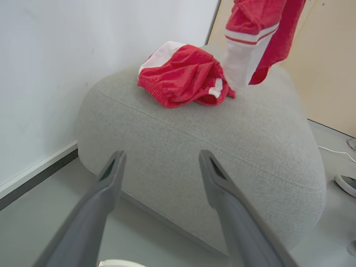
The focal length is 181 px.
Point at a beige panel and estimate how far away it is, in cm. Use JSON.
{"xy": [346, 63], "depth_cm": 103.6}
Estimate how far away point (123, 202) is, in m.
0.55
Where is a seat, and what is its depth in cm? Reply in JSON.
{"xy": [216, 129], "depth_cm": 33.6}
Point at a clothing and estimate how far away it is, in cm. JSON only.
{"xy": [187, 74], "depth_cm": 37.0}
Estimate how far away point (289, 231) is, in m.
0.30
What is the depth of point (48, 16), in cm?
36.0
